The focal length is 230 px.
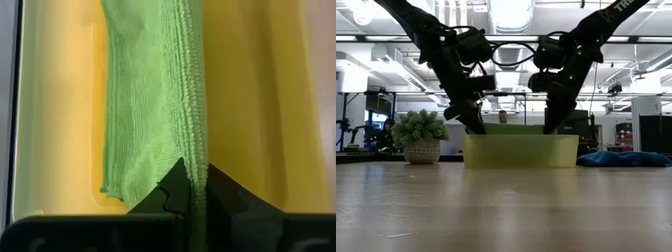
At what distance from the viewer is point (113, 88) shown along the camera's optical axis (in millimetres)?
198

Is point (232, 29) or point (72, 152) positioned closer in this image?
point (232, 29)

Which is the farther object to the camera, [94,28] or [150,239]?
[94,28]

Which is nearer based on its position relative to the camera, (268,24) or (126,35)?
(268,24)

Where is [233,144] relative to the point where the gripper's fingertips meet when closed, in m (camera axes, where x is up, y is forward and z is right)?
(0.007, 0.055, 0.036)

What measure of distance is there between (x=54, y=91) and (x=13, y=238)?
0.23 m

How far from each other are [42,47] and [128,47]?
4.54 inches

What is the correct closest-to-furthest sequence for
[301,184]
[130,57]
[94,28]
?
[301,184], [130,57], [94,28]

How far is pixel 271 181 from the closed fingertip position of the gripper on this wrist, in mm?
75

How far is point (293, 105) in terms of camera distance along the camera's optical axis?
15.3 cm

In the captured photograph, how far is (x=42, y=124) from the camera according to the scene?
0.23 metres

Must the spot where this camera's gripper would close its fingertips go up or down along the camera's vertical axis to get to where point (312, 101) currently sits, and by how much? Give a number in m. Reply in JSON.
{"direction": "up", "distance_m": 0.036}

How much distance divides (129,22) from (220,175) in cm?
16.1

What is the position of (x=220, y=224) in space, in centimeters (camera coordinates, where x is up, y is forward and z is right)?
(-2.8, 6.4, 1.5)

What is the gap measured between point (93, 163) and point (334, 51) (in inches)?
8.08

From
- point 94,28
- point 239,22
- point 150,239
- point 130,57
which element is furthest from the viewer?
point 94,28

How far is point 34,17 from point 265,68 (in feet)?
0.83

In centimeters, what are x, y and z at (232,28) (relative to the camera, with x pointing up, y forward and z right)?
(7.5, 17.3, 5.0)

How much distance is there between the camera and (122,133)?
0.19 m

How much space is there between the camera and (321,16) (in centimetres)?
15.2

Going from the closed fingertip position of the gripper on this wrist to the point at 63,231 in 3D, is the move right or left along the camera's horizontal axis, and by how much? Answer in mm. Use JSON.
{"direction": "left", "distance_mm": 28}

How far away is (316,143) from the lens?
0.15 meters

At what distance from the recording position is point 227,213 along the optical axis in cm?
5.9

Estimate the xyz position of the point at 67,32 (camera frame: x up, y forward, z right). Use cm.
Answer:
(9.7, 23.6, -10.5)

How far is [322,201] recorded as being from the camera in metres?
0.14

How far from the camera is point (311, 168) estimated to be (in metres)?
0.14

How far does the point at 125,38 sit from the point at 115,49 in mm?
13
